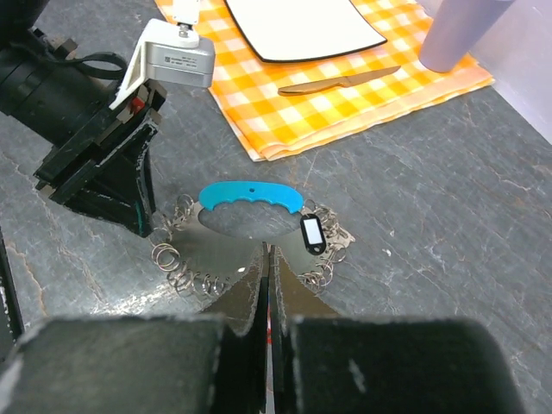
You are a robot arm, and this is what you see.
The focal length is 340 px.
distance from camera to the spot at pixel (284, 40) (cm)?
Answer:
49.7
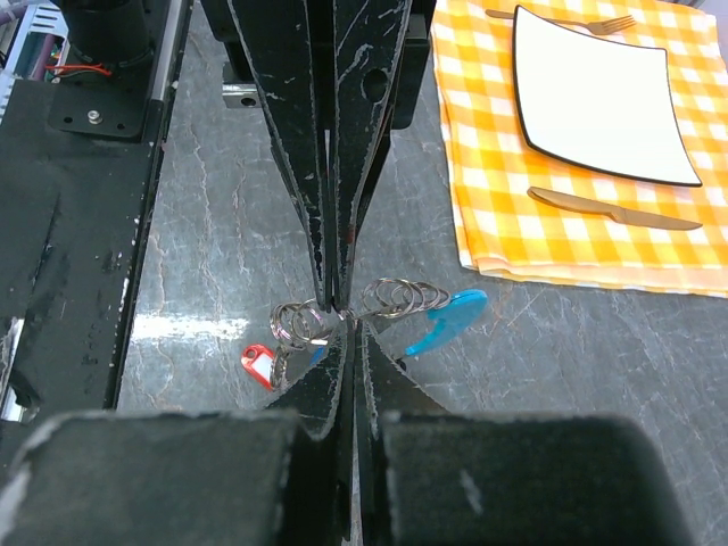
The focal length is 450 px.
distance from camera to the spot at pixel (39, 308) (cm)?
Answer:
30.9
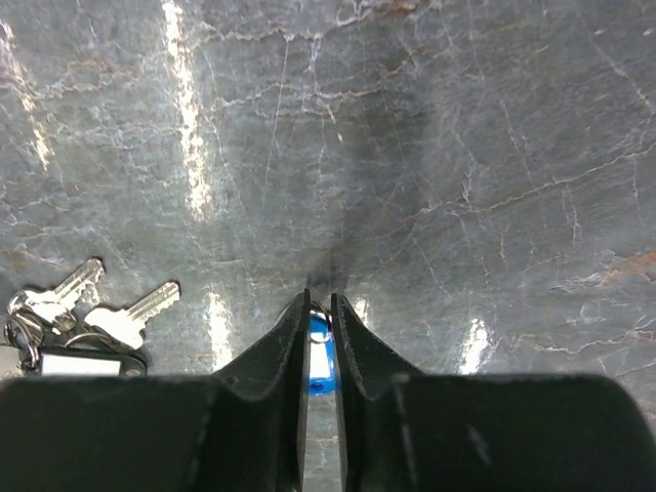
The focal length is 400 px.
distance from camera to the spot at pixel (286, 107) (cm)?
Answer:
11.6
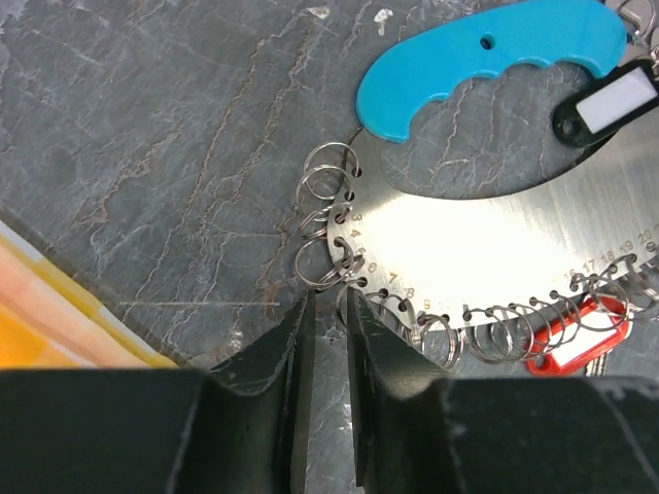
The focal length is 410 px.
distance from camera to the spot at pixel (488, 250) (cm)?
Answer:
16.6
